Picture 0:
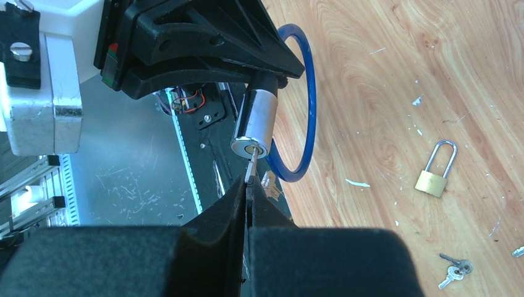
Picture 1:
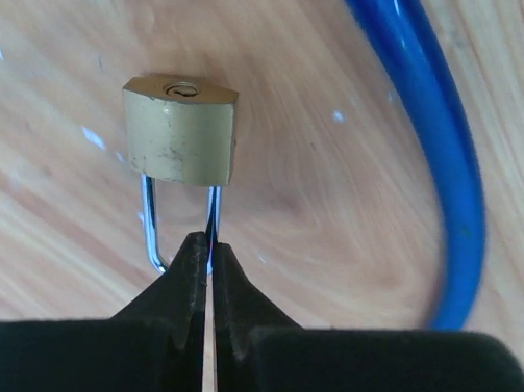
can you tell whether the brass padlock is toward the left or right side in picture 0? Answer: right
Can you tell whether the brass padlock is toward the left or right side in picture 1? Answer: left
